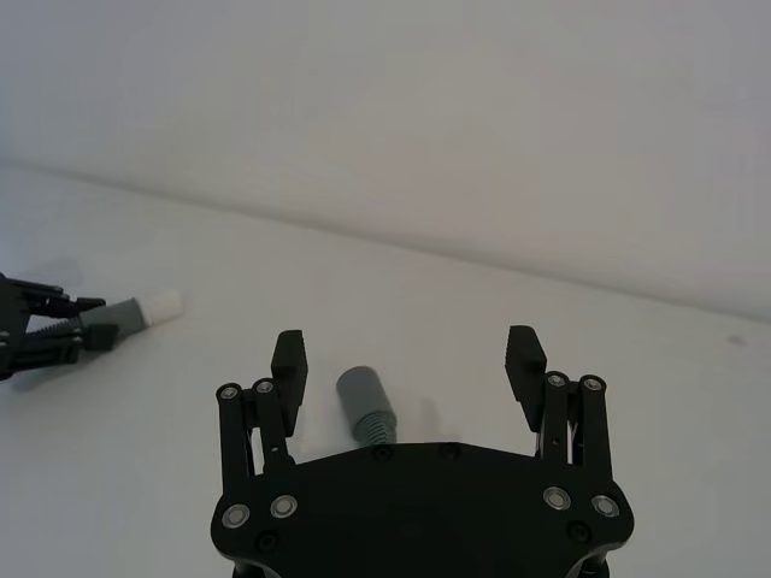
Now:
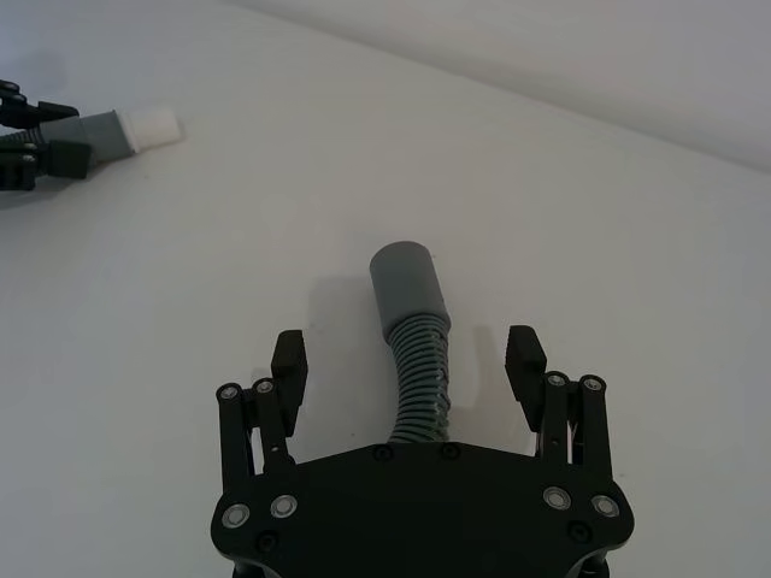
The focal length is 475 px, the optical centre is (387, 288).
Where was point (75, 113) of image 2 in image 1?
[103, 303]
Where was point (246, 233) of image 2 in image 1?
[240, 377]
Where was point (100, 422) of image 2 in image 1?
[145, 528]
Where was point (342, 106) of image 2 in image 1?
[301, 278]
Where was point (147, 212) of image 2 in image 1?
[163, 370]
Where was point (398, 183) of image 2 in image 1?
[347, 330]
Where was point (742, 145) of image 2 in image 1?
[581, 277]
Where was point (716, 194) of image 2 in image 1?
[569, 312]
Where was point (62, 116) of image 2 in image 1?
[94, 306]
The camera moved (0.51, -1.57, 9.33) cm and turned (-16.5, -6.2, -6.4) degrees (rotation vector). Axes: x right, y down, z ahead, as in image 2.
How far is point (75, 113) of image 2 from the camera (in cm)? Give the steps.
Match in image 1: (103, 303)
Lens distortion: small
Corrected for the turn = (103, 303) rotated by (16.5, 6.2, 6.4) degrees = (167, 138)
Parallax in x = 167 - 75 = 92 px
Pixels from centre = 167 - 387 = -220 px
Depth = (focal length · move right - pixels from centre · move ahead) / parallax = (475 · 0.51 - (-220) · 9.33) / 92 = (242.25 - (-2052.6)) / 92 = 2294.85 / 92 = 24.9 cm
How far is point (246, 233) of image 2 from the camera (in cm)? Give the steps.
Match in image 1: (240, 377)
Lens distortion: small
Corrected for the turn = (240, 377) rotated by (16.5, 6.2, 6.4) degrees = (295, 225)
Parallax in x = 295 - 246 = 49 px
Pixels from centre = 295 - 387 = -92 px
Depth = (focal length · move right - pixels from centre · move ahead) / parallax = (475 · 0.51 - (-92) · 9.33) / 49 = (242.25 - (-858.36)) / 49 = 1100.61 / 49 = 22.5 cm
